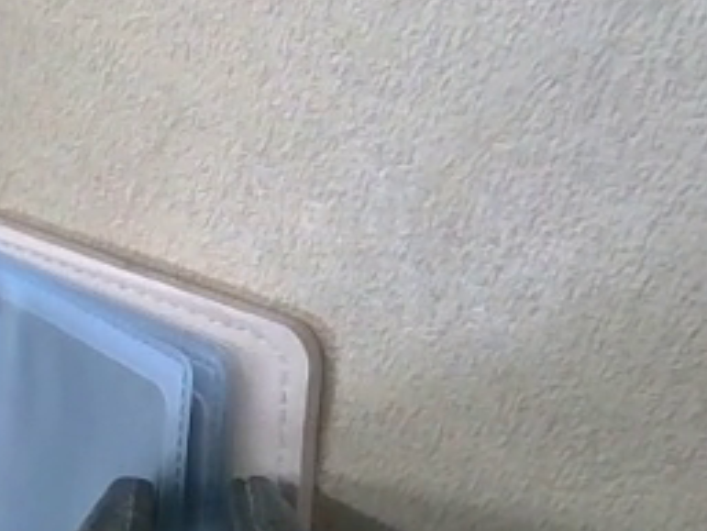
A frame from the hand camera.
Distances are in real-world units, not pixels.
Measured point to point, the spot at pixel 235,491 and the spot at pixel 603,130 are six centimetres apart.
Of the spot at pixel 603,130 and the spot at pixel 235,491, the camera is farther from the spot at pixel 235,491.
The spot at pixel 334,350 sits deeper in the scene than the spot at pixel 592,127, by two centimetres.
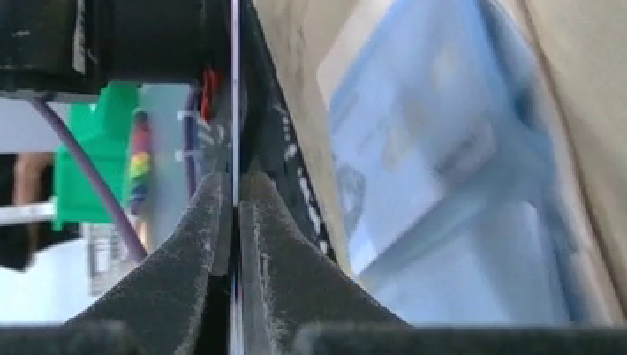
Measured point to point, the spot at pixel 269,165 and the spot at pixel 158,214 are thirty-five centimetres apart.
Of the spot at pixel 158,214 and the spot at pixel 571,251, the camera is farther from the spot at pixel 158,214.
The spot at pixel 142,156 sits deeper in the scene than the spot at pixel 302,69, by forty-one centimetres.
